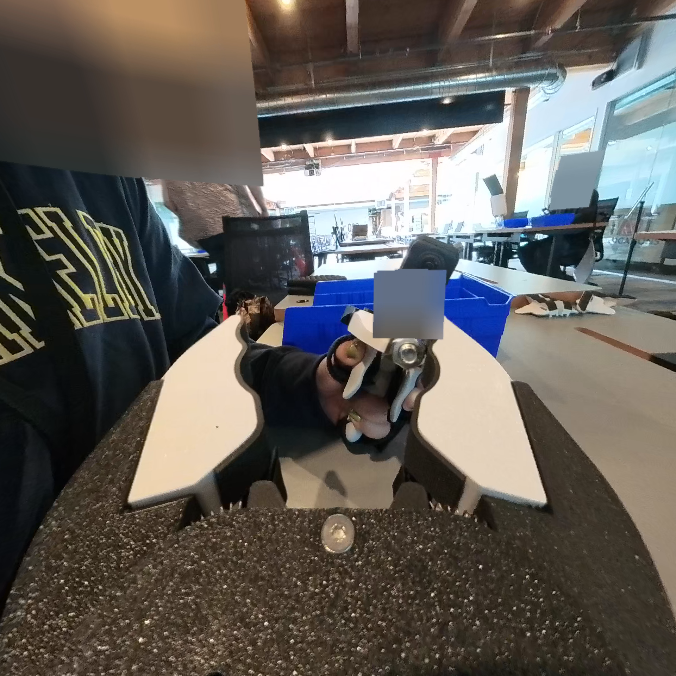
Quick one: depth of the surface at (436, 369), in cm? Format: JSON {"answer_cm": 9.2}
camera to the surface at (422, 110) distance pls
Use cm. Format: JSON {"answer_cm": 437.2}
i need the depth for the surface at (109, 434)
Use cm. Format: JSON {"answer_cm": 7.0}
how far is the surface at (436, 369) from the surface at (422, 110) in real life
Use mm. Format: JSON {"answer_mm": 5682}
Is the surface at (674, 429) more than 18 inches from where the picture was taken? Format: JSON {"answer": false}
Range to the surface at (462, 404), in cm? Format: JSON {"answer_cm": 7.8}
